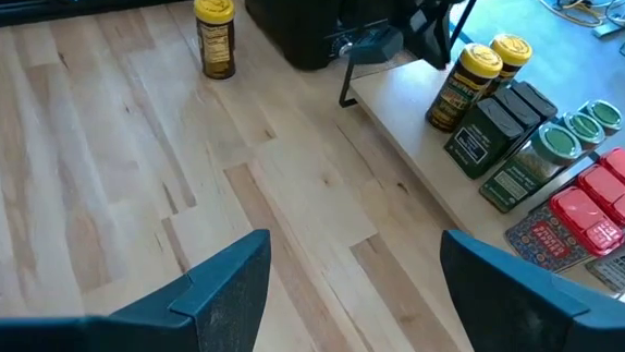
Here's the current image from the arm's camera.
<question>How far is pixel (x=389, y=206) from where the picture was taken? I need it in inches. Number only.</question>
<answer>17.7</answer>
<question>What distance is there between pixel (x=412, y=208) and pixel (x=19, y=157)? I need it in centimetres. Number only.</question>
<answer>47.5</answer>
